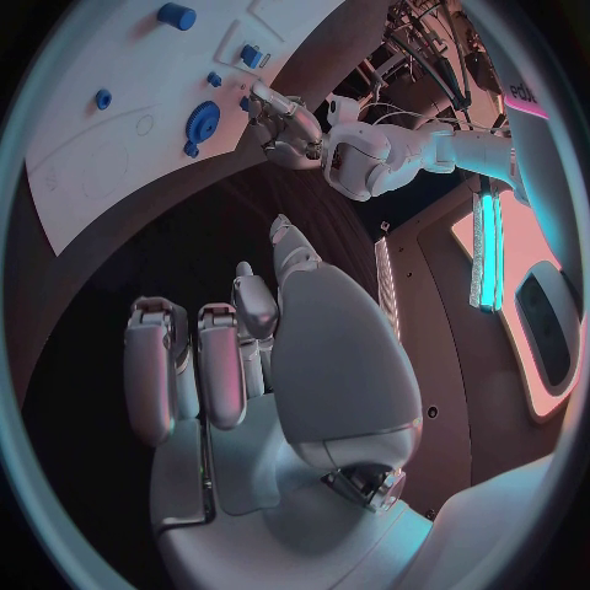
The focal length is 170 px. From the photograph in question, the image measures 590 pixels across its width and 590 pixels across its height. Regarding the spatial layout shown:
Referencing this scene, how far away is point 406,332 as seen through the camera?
57.70 inches

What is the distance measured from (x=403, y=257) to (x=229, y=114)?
2.568 metres

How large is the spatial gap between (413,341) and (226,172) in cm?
181.3

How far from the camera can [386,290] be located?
2.028 metres

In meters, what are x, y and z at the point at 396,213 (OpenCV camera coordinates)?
(1.867, -1.138, 2.431)

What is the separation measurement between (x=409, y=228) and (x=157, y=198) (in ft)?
10.349

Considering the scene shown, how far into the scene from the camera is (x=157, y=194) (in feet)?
0.774

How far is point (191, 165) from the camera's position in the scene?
0.269 meters

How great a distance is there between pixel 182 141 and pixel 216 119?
0.063m

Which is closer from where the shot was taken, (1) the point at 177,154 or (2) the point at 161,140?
(2) the point at 161,140

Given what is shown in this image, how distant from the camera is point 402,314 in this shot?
5.327 feet

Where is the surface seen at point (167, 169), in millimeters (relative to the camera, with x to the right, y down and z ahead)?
(-208, -171, 206)

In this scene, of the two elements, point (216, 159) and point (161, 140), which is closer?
point (161, 140)

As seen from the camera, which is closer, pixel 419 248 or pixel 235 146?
pixel 235 146

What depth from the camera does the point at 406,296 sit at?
170.2 cm

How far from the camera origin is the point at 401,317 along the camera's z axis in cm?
160.9

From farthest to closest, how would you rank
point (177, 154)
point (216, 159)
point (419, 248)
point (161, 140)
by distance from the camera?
point (419, 248)
point (216, 159)
point (177, 154)
point (161, 140)

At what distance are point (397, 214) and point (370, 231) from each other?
565 millimetres

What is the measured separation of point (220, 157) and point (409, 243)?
2.694 meters

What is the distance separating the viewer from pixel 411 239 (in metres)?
2.130

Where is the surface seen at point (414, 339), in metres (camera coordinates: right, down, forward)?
(1.235, 0.364, 1.345)

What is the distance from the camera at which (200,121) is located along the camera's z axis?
0.581ft

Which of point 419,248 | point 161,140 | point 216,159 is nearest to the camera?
point 161,140
